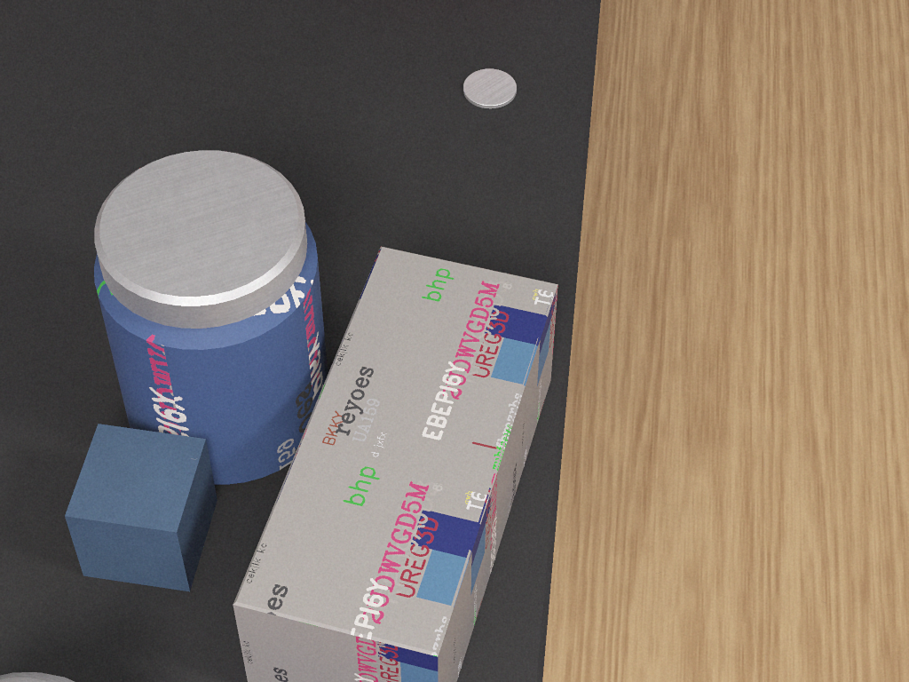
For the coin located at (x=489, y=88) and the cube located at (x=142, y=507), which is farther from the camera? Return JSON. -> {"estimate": "coin"}
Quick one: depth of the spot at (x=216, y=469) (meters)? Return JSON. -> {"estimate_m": 0.605}
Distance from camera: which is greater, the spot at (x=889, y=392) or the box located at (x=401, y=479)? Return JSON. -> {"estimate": "spot at (x=889, y=392)"}
